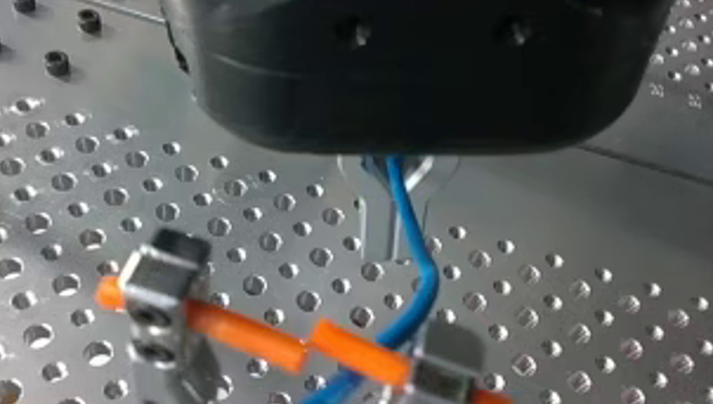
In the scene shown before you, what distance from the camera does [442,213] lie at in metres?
0.293

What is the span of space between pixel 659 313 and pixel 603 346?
0.106 feet

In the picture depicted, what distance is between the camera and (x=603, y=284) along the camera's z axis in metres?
0.288

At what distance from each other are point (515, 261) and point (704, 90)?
16.9cm

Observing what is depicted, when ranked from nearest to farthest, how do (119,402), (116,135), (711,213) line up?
(119,402) → (116,135) → (711,213)

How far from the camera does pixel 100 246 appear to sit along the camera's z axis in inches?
9.96

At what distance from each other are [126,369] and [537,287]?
15.4 centimetres

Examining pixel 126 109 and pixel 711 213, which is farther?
pixel 711 213

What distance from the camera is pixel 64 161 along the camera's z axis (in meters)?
0.272

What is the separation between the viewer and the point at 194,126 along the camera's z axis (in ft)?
0.969

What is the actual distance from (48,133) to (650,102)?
0.921 ft

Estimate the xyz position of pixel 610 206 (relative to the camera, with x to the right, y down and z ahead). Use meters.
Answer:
(0.109, 0.002, 0.314)

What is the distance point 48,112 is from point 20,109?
0.011 meters

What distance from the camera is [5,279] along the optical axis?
238 mm

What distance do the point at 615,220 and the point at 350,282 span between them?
12.3 centimetres

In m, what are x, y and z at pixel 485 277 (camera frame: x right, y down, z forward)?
(0.049, 0.029, 0.278)

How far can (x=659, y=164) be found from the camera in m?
0.337

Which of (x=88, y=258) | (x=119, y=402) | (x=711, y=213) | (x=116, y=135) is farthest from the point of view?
(x=711, y=213)

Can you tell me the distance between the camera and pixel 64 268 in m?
0.245

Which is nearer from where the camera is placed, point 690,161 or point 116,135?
point 116,135

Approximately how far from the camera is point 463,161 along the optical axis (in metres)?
0.313

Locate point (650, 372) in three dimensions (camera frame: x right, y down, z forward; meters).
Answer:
(0.107, 0.062, 0.267)

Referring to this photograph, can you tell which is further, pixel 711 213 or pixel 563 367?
pixel 711 213
